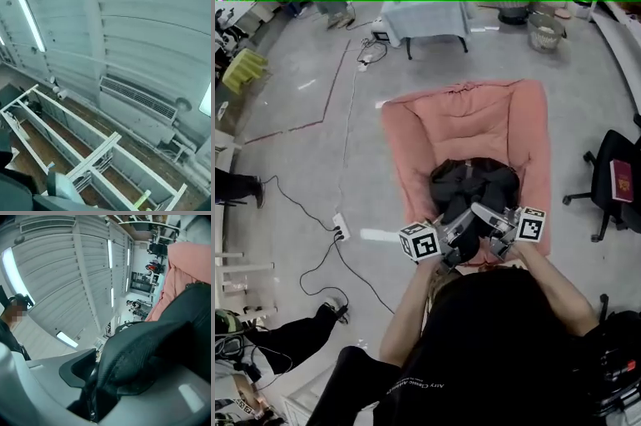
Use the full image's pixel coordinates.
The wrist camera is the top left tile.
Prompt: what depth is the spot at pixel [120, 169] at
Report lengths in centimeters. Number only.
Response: 214.6

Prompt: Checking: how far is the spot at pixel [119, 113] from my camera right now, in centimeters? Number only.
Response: 270.4

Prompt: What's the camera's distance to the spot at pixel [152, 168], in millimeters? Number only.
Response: 2346

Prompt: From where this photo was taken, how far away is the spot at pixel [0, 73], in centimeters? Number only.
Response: 428.4

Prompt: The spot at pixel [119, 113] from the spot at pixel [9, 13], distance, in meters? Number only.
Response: 4.007

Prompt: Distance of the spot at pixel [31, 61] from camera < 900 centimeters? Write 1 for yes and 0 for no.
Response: 1

